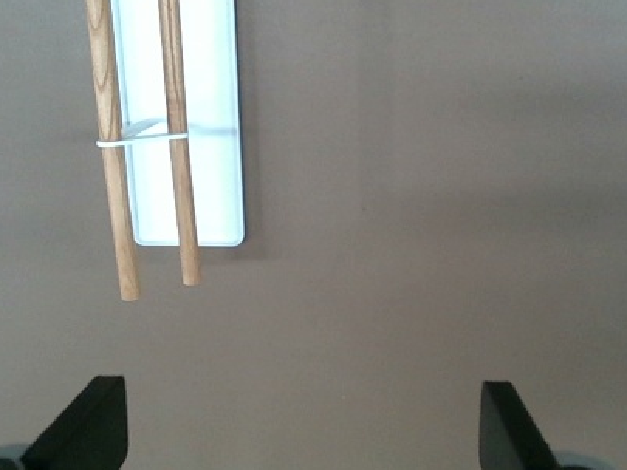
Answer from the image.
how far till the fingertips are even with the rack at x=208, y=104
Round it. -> The along-axis distance from the fingertips to the rack at x=208, y=104 works out to 0.38 metres.
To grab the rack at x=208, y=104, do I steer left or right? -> Measured against the claw, the rack at x=208, y=104 lies left.
